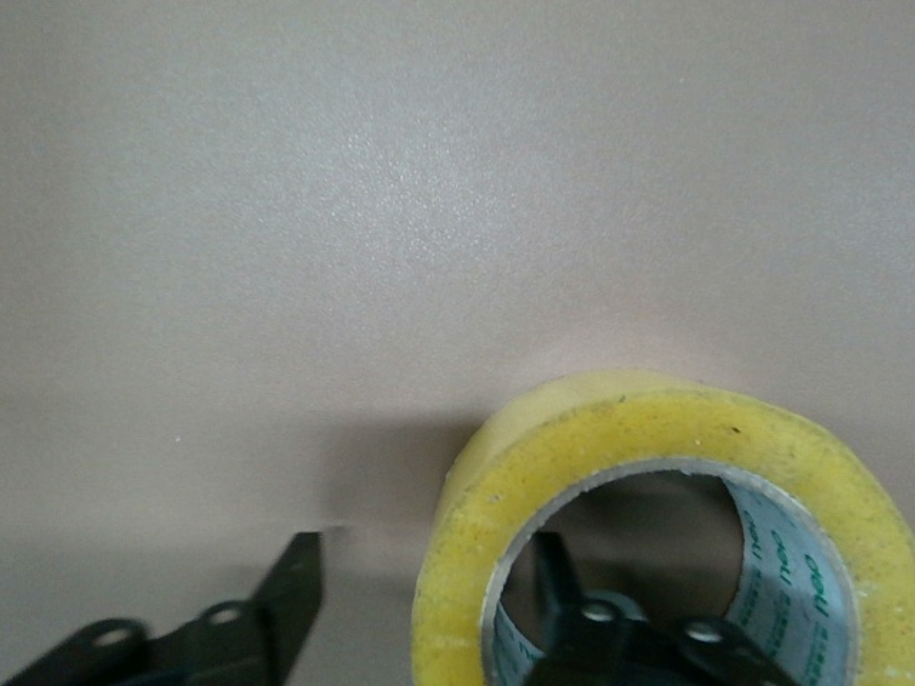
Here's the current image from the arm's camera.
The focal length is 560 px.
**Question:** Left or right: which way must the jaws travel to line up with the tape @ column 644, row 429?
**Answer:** Horizontally, the tape @ column 644, row 429 is offset from the gripper to the right.

